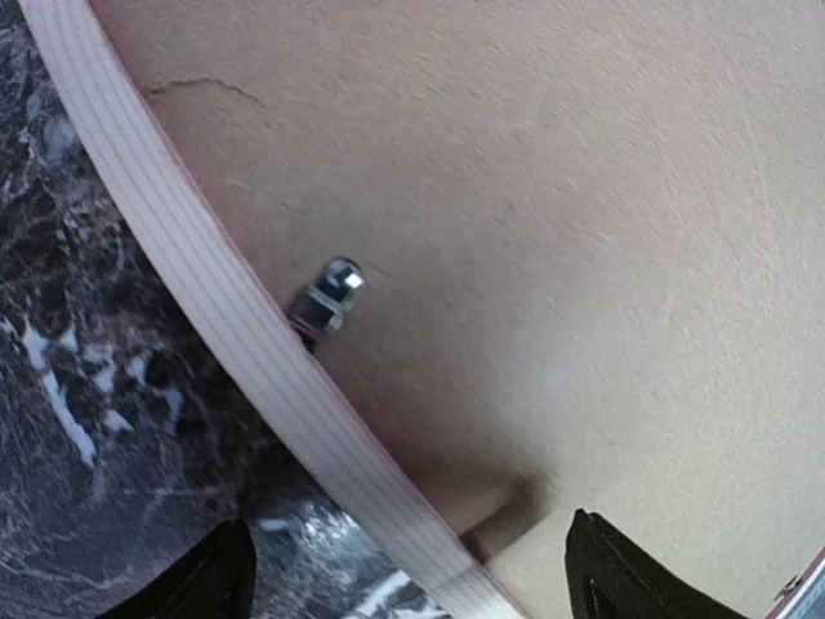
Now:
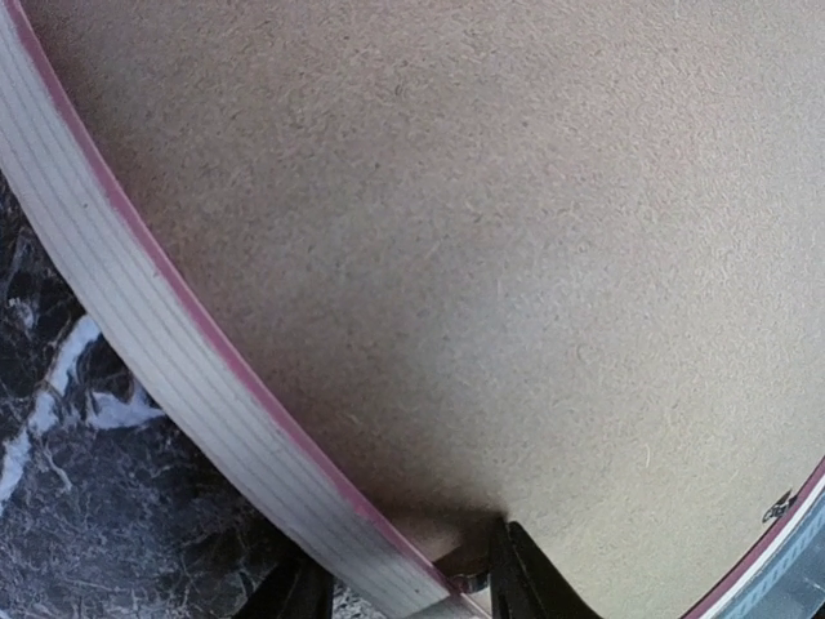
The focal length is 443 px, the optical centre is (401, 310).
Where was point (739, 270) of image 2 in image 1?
[775, 457]
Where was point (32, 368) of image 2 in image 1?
[344, 605]
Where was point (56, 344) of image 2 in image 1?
[369, 591]
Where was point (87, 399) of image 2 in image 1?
[389, 615]
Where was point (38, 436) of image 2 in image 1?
out of view
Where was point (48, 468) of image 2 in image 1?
out of view
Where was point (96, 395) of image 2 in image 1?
[397, 611]
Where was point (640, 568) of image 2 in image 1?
out of view
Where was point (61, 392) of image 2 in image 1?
[368, 615]
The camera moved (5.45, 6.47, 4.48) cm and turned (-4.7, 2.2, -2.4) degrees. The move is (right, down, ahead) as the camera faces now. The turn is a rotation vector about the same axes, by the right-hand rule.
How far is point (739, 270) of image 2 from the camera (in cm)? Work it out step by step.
Same point in image 1: (775, 457)
Lens distortion: too large to triangulate
Depth by eye: about 9.2 cm
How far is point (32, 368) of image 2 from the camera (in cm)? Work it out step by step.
Same point in image 1: (344, 605)
Lens distortion: too large to triangulate
Depth by eye: about 7.2 cm
